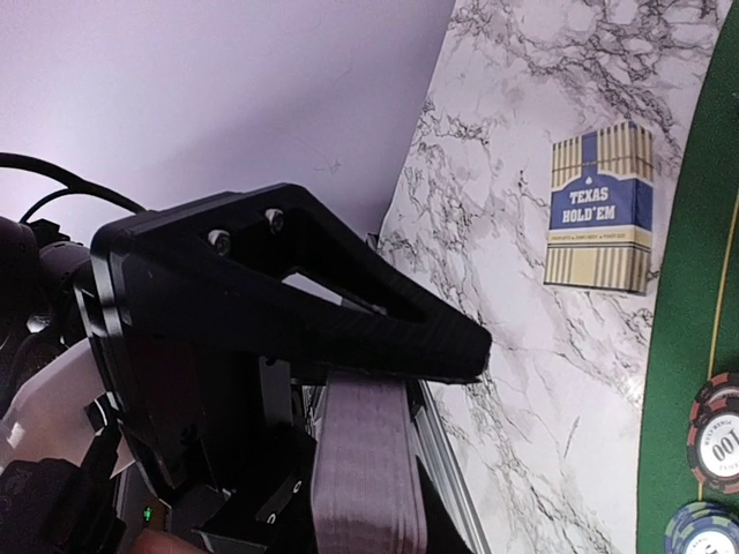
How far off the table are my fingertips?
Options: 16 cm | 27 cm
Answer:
16 cm
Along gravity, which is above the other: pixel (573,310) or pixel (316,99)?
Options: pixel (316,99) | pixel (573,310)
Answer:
pixel (316,99)
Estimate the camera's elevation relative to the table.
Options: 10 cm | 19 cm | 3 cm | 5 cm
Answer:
19 cm
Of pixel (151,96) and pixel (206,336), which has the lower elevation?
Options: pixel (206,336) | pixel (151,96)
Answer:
pixel (206,336)
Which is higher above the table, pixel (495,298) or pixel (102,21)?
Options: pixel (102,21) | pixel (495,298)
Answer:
pixel (102,21)
